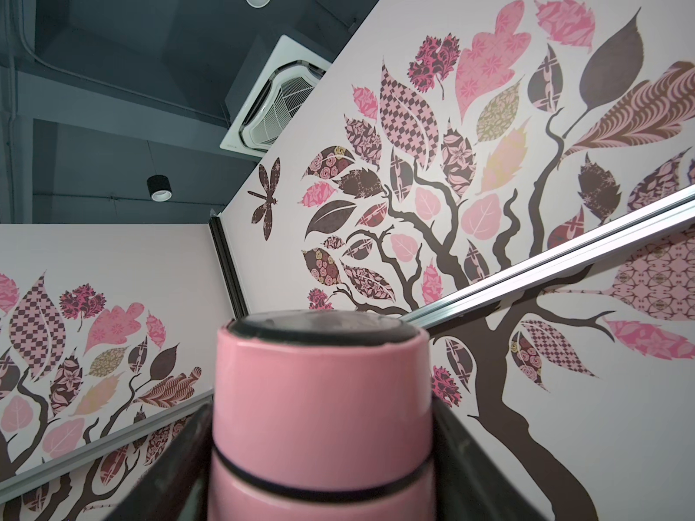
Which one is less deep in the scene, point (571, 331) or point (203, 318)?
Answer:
Point (571, 331)
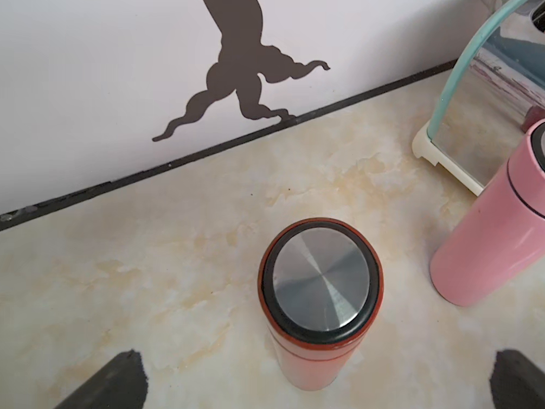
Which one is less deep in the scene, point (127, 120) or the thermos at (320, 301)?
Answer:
The thermos at (320, 301)
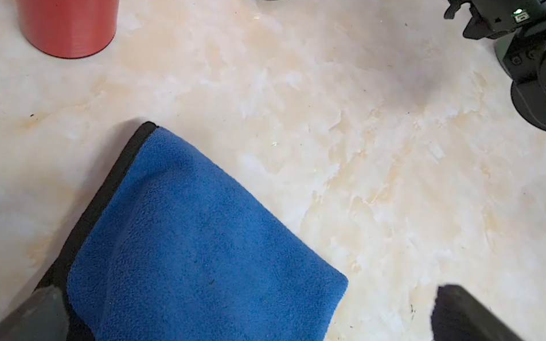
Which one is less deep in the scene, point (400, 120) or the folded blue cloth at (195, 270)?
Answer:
The folded blue cloth at (195, 270)
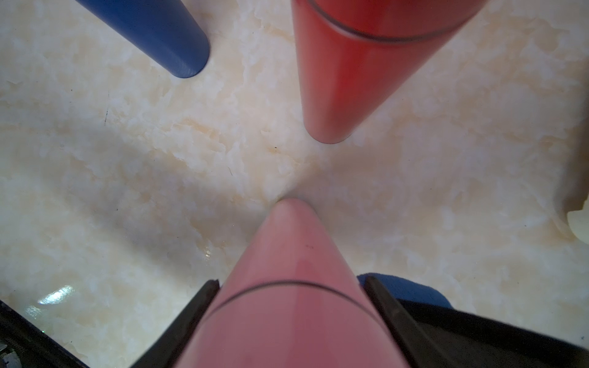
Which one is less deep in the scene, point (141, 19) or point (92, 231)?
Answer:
Point (141, 19)
